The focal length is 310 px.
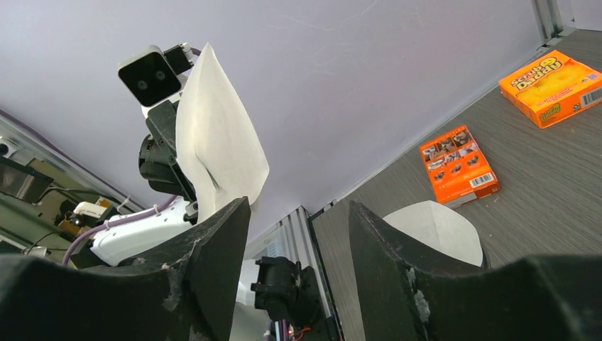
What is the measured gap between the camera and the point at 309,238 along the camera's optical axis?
0.735m

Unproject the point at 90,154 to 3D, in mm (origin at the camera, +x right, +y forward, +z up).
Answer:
(-480, 688, 39)

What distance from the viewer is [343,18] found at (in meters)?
0.628

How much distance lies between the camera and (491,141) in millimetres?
583

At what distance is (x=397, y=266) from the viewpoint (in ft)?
0.238

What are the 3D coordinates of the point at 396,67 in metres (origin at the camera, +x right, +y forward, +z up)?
(0.213, 0.697, 0.236)

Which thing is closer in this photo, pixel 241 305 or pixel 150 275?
pixel 150 275

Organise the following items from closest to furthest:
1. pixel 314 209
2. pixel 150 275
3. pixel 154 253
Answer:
pixel 150 275, pixel 154 253, pixel 314 209

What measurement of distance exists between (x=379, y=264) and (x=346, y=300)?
0.519 m

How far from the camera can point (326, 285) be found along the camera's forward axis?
2.057ft

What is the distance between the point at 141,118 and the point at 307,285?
1.647 ft

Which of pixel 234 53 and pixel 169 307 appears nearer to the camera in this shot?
pixel 169 307

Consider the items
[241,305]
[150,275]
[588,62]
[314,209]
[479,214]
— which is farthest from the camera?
[314,209]

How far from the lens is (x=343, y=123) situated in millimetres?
748

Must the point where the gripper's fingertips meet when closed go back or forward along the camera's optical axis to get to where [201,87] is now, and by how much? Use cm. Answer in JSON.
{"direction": "forward", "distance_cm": 2.1}

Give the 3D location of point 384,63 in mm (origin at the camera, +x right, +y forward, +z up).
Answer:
(183, 688, 243)

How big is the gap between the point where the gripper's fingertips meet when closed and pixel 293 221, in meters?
0.685

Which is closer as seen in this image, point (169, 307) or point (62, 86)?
point (169, 307)

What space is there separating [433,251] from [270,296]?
1.506 feet

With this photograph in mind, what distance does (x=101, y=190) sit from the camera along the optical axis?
0.708 m

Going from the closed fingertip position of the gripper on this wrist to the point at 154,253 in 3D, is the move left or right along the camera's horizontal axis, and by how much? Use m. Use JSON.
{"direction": "left", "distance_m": 0.037}

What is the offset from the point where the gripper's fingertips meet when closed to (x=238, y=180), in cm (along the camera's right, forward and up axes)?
(-3.7, 4.1, 1.1)

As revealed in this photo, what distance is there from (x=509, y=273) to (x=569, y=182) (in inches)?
21.52

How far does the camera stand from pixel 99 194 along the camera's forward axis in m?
0.710

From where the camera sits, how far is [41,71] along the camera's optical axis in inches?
23.19

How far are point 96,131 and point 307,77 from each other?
476 mm

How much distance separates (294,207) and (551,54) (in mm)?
651
